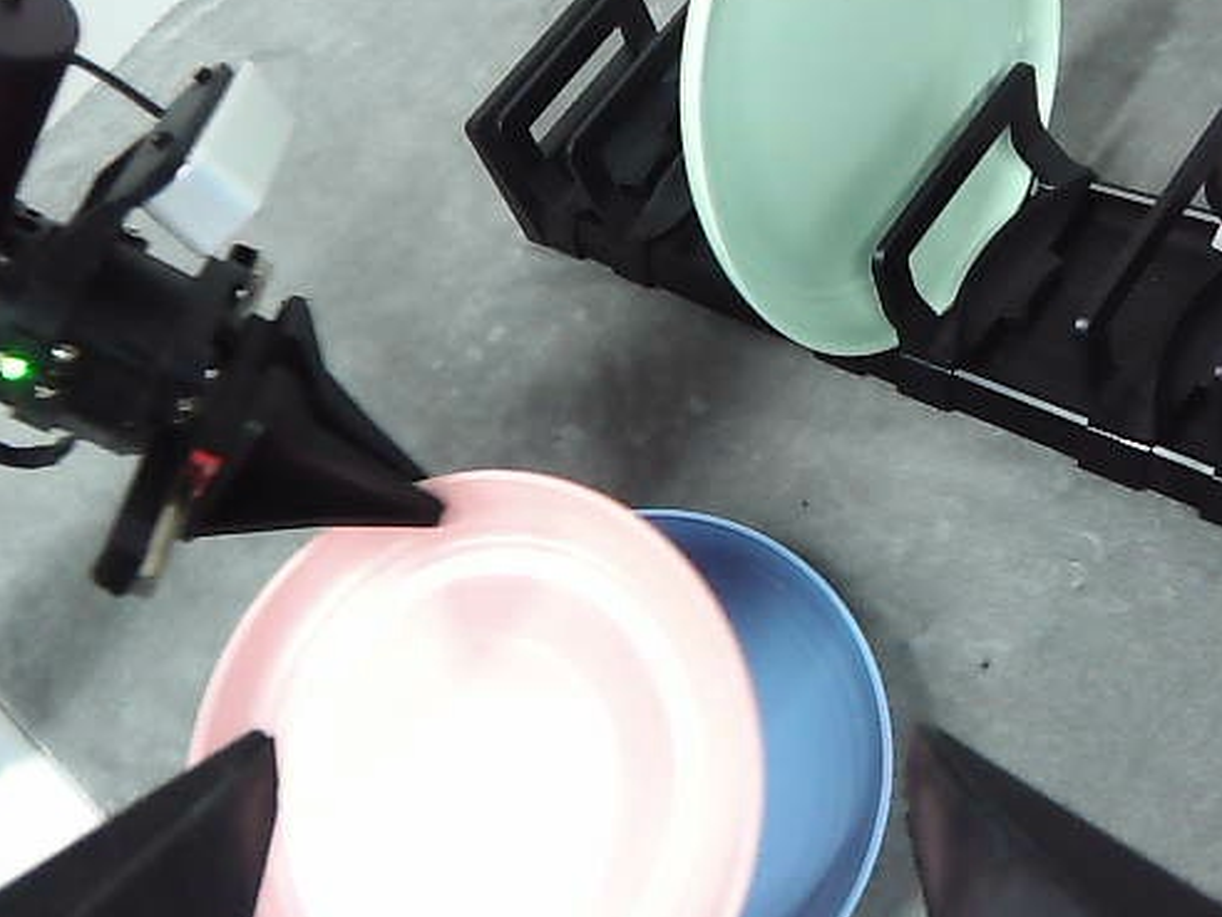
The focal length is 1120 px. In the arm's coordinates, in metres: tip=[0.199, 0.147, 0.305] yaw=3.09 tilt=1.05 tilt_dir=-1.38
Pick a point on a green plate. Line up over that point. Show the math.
Green plate: pixel (870, 90)
Where the gripper would land: below the picture
Gap right in the picture ≈ 0.044 m
Gap up in the picture ≈ 0.333 m
Picture right, in the arm's axes = (cos(yaw), sin(yaw)) = (cos(3.09), sin(3.09)) = (-0.999, 0.052)
Picture up, in the arm's axes = (-sin(yaw), cos(yaw)) = (-0.052, -0.999)
Move = gap right × picture right + gap up × picture up = 0.044 × (-0.999, 0.052) + 0.333 × (-0.052, -0.999) = (-0.061, -0.330) m
Goal = tip + move = (0.199, 0.147) + (-0.061, -0.330) = (0.138, -0.183) m
Distance to move = √((-0.061)² + (-0.330)²) = 0.336 m
Lined up before moving (within 0.02 m)? 0.336 ≥ 0.02, so no
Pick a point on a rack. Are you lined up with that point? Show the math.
Rack: pixel (1168, 326)
Where the gripper would land: below the picture
Gap right in the picture ≈ 0.127 m
Gap up in the picture ≈ 0.244 m
Picture right, in the arm's axes = (cos(yaw), sin(yaw)) = (cos(3.09), sin(3.09)) = (-0.999, 0.052)
Picture up, in the arm's axes = (-sin(yaw), cos(yaw)) = (-0.052, -0.999)
Move = gap right × picture right + gap up × picture up = 0.127 × (-0.999, 0.052) + 0.244 × (-0.052, -0.999) = (-0.140, -0.237) m
Goal = tip + move = (0.199, 0.147) + (-0.140, -0.237) = (0.059, -0.090) m
Distance to move = √((-0.140)² + (-0.237)²) = 0.275 m
Lined up (within 0.02 m)? 0.275 ≥ 0.02, so no
